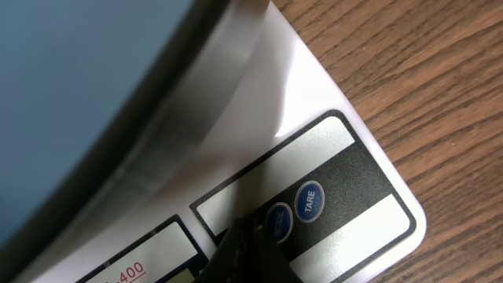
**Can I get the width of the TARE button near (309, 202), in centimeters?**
Around 1.1 centimeters across.

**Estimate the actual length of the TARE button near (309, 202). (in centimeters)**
Best guess, 1.6 centimeters.

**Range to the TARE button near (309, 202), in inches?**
That's 3.8 inches.

